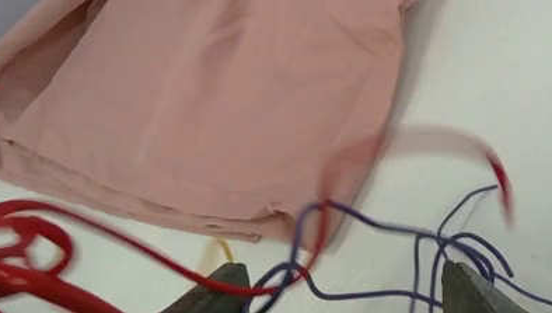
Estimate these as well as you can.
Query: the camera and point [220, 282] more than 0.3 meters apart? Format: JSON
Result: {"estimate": false}
